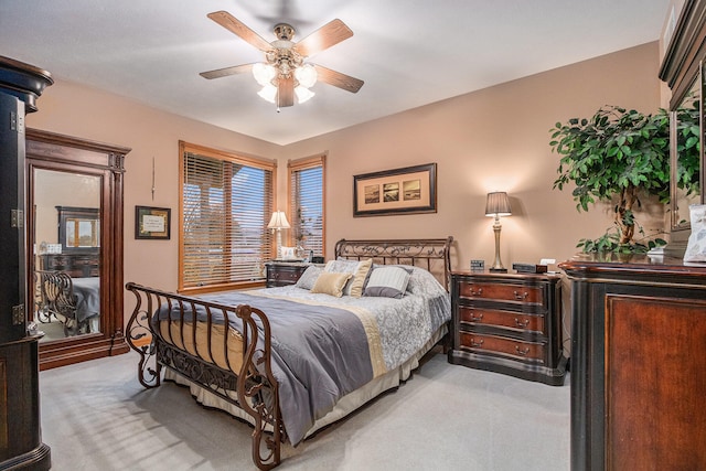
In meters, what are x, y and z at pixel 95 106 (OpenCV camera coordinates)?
(-2.85, -1.43, 3.73)

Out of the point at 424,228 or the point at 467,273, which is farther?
the point at 424,228

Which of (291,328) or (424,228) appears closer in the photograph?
(291,328)

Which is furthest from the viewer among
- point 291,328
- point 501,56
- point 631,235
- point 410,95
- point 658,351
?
point 410,95

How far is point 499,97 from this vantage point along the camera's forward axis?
11.9 ft

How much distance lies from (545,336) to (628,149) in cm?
163

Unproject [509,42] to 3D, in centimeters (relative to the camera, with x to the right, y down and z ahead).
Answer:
(132, -163, 285)

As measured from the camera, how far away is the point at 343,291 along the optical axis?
3488mm

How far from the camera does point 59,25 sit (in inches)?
103

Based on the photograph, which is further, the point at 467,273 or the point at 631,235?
the point at 467,273

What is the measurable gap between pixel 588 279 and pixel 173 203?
4602 millimetres

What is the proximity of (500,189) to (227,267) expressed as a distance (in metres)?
3.86

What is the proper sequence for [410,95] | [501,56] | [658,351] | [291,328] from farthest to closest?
1. [410,95]
2. [501,56]
3. [291,328]
4. [658,351]

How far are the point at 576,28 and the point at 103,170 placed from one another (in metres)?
4.70

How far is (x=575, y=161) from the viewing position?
2.64m

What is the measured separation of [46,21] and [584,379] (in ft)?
13.1

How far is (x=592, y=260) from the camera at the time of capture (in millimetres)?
1182

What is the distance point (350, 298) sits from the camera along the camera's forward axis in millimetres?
3301

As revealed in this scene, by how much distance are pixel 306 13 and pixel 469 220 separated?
2599 millimetres

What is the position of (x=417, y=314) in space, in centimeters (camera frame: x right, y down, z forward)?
(60, 74, 315)

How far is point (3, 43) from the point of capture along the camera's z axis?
2809mm

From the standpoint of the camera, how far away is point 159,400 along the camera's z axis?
262 centimetres

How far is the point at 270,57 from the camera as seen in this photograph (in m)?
2.54
